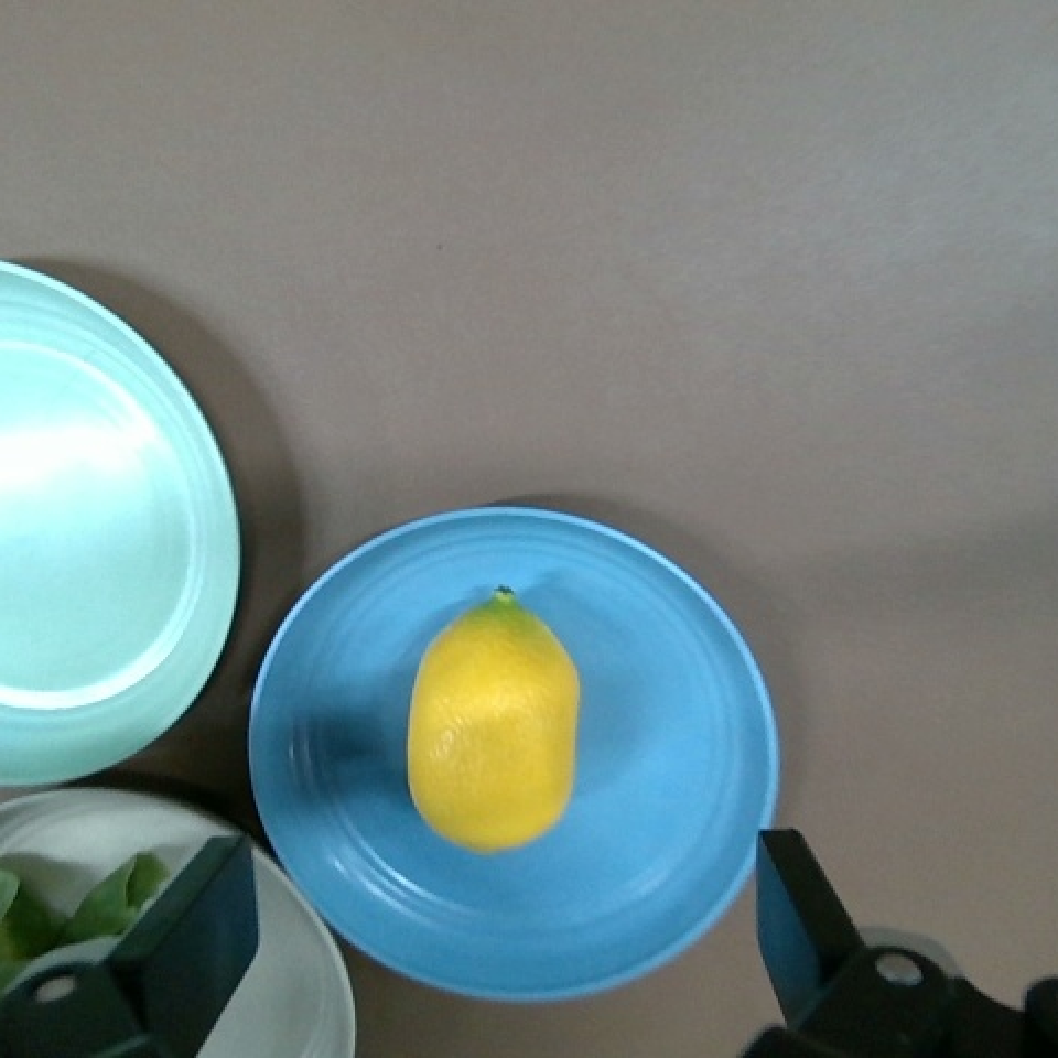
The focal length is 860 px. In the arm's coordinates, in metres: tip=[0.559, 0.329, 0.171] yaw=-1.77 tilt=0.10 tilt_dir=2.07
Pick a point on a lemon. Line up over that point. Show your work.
Lemon: pixel (494, 715)
Going straight down, the gripper lands at: (560, 632)
Offset right in the picture ≈ -0.020 m
Offset up in the picture ≈ -0.019 m
Picture right, in the arm's axes = (cos(yaw), sin(yaw)) = (cos(-1.77), sin(-1.77)) = (-0.198, -0.980)
Picture up, in the arm's axes = (-sin(yaw), cos(yaw)) = (0.980, -0.198)
Move = offset right × picture right + offset up × picture up = -0.020 × (-0.198, -0.980) + (-0.019) × (0.980, -0.198) = (-0.015, 0.023) m
Goal = tip + move = (0.559, 0.329) + (-0.015, 0.023) = (0.544, 0.352) m
Length of the move = √((-0.015)² + 0.023²) = 0.027 m
Already lined up (within 0.02 m)? 0.027 ≥ 0.02, so no
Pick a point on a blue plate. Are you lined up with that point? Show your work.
Blue plate: pixel (576, 913)
Going straight down, the gripper lands at: (560, 632)
Offset right in the picture ≈ 0.004 m
Offset up in the picture ≈ -0.125 m
Picture right, in the arm's axes = (cos(yaw), sin(yaw)) = (cos(-1.77), sin(-1.77)) = (-0.198, -0.980)
Picture up, in the arm's axes = (-sin(yaw), cos(yaw)) = (0.980, -0.198)
Move = offset right × picture right + offset up × picture up = 0.004 × (-0.198, -0.980) + (-0.125) × (0.980, -0.198) = (-0.123, 0.021) m
Goal = tip + move = (0.559, 0.329) + (-0.123, 0.021) = (0.436, 0.350) m
Length of the move = √((-0.123)² + 0.021²) = 0.125 m
Lined up (within 0.02 m)? 0.125 ≥ 0.02, so no
